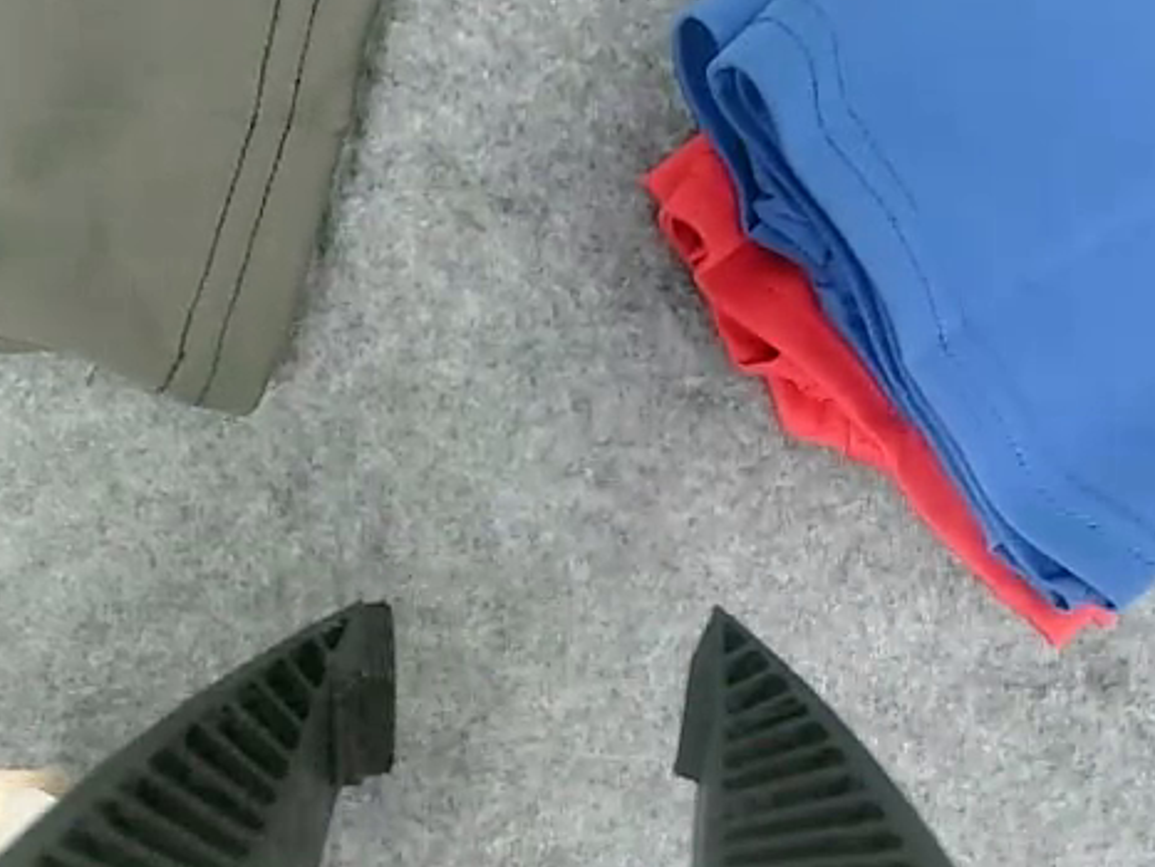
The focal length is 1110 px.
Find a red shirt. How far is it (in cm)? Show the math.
Location: (764, 305)
Edges: (650, 171), (1050, 643)
Apparent size = √((1050 - 650)² + (643 - 171)²) = 619 px
Actual size ≈ 13.9 cm
Distance = focal length × actual size / apparent size = 1110 × 13.9 / 619 = 24.9 cm
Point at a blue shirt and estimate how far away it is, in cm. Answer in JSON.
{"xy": [1037, 157], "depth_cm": 22.3}
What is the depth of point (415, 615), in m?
0.243
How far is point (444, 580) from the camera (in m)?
0.242
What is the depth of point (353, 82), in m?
0.230
